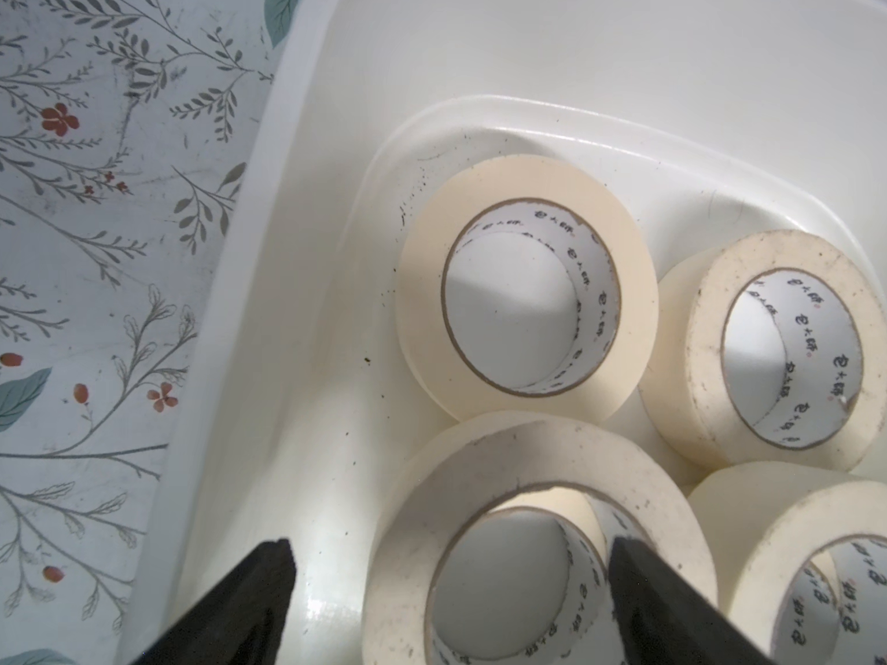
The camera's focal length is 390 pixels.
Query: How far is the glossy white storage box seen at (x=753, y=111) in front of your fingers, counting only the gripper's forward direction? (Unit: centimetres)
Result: 14.9 centimetres or so.
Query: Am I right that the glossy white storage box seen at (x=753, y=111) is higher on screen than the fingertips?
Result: Yes.
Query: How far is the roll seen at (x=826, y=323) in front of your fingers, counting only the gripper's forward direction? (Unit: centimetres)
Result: 12.3 centimetres or so.
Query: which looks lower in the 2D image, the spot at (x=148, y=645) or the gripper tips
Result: In the 2D image, the spot at (x=148, y=645) appears lower than the gripper tips.
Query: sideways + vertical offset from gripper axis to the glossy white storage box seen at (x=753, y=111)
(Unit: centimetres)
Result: Move 14.7 centimetres to the right and 9.5 centimetres up.
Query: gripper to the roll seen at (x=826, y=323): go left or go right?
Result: Right for the roll seen at (x=826, y=323).
